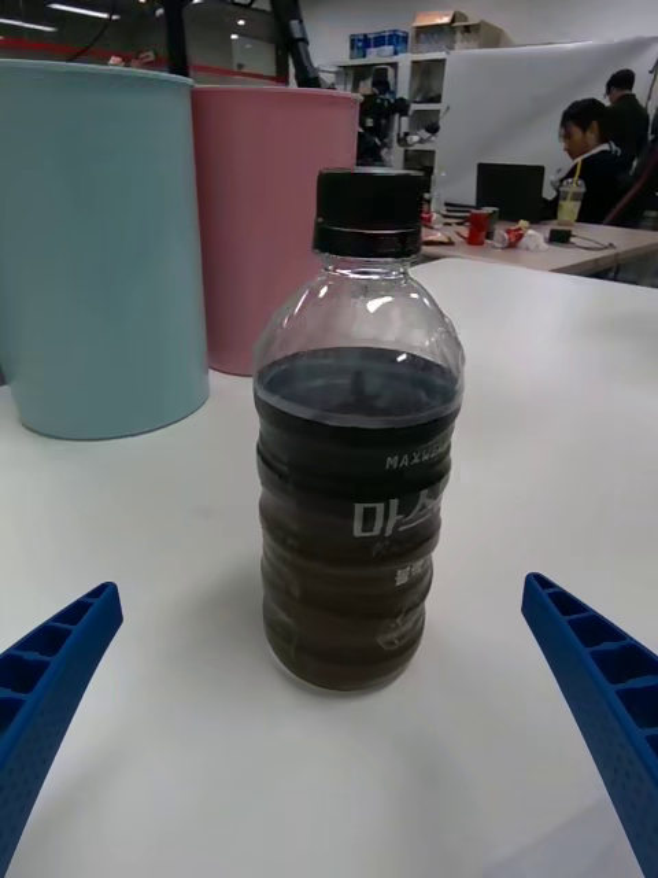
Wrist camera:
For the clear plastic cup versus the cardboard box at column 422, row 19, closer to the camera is the clear plastic cup.
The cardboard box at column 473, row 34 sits 5866 mm from the camera.
